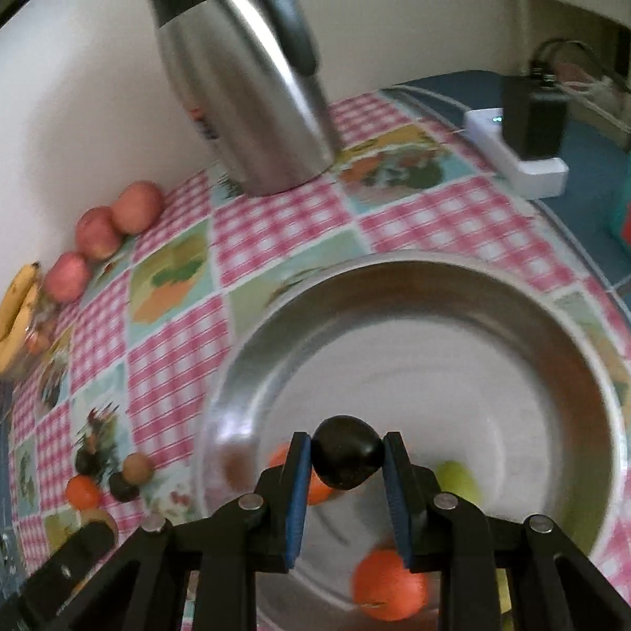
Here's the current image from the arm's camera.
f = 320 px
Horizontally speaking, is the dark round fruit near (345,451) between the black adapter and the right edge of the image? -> no
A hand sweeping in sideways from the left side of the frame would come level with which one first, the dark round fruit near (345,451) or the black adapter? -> the dark round fruit
